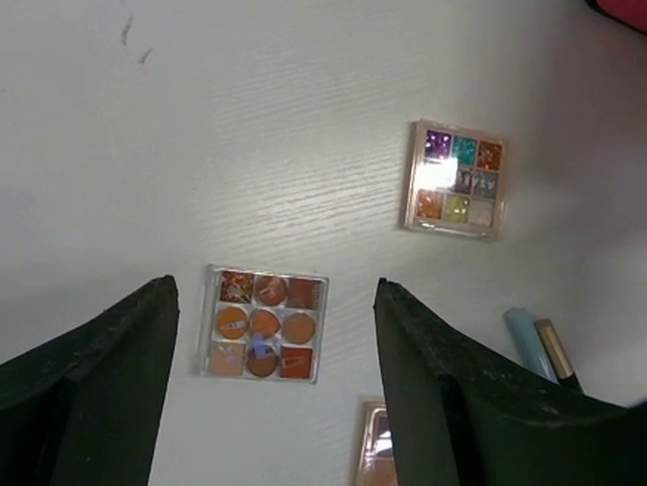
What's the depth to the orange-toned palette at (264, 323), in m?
Somewhere near 0.347m.
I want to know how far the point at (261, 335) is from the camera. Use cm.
The camera is 34.7cm from the point at (261, 335).
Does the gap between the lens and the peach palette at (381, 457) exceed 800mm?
no
